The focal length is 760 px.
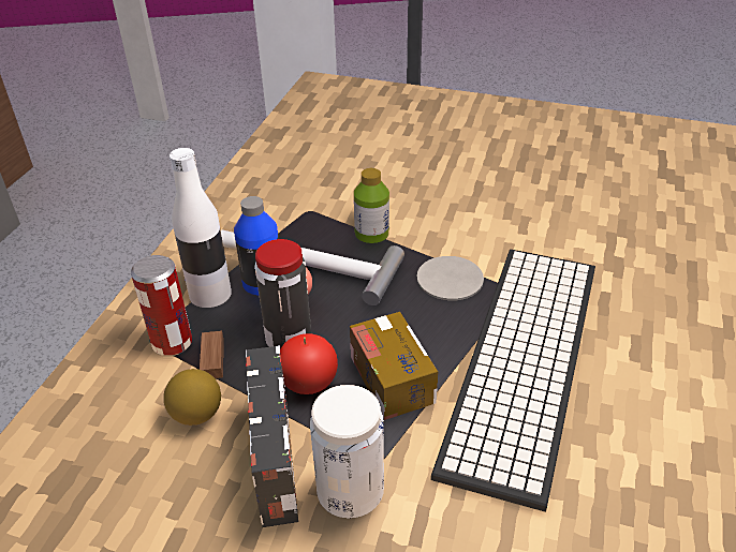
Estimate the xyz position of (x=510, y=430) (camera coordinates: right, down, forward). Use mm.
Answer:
(167, 181, 878)

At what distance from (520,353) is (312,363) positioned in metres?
0.27

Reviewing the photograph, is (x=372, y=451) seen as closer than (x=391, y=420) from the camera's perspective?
Yes

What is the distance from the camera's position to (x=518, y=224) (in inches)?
48.03

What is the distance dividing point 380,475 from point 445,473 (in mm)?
88

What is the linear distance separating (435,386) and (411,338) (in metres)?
0.07

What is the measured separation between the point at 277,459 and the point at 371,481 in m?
0.10

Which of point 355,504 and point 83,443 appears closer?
point 355,504

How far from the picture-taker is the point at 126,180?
2716 millimetres

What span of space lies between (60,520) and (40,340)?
1.40 metres

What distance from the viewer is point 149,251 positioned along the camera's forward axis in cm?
239.8

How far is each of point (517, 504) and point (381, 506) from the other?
0.15 m

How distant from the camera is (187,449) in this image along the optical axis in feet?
2.91

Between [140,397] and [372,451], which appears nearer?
[372,451]

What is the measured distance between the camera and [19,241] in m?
2.45

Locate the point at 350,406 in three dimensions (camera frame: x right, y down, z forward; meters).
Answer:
(-0.018, 0.130, 0.751)

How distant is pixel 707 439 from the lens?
882mm

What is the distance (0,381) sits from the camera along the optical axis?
6.513 ft

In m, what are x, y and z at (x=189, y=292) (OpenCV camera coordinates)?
(-0.251, 0.023, 1.072)

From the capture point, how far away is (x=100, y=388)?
0.96 meters

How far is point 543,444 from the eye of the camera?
2.827ft
